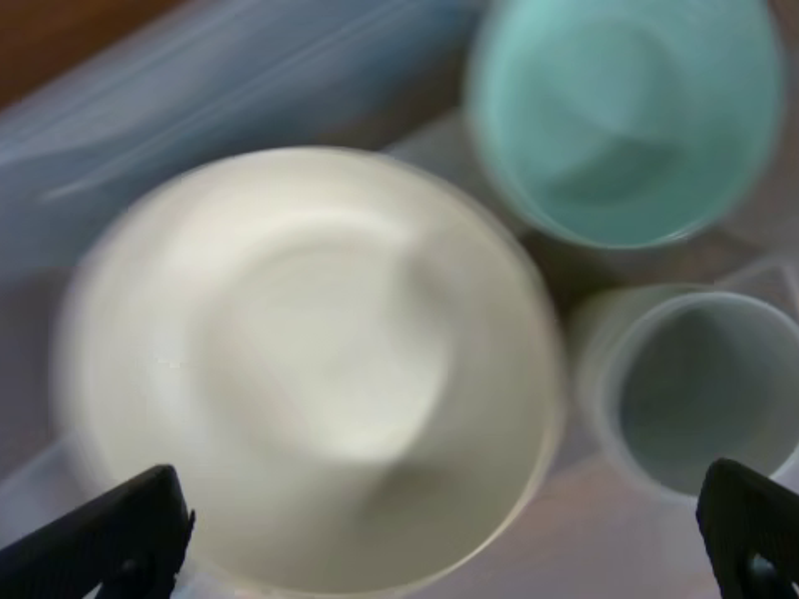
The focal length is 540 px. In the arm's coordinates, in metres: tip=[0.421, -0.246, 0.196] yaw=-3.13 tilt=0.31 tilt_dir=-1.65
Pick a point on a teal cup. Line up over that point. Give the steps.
Teal cup: pixel (626, 94)
Going straight down, the gripper lands at: (438, 316)
Gap right in the image ≈ 0.089 m
Gap up in the image ≈ 0.107 m
Image right, in the arm's axes = (cos(yaw), sin(yaw)) = (cos(-3.13), sin(-3.13)) = (-1.000, -0.012)
Image up, in the arm's axes = (-sin(yaw), cos(yaw)) = (0.012, -1.000)
Move = gap right * image right + gap up * image up = 0.089 * (-1.000, -0.012) + 0.107 * (0.012, -1.000) = (-0.088, -0.108) m
Target = tip + move = (0.421, -0.246) + (-0.088, -0.108) = (0.333, -0.354) m
Length of the move = sqrt((-0.088)^2 + (-0.108)^2) = 0.139 m
Lined up before the move (within 0.02 m)? 0.139 >= 0.02, so no
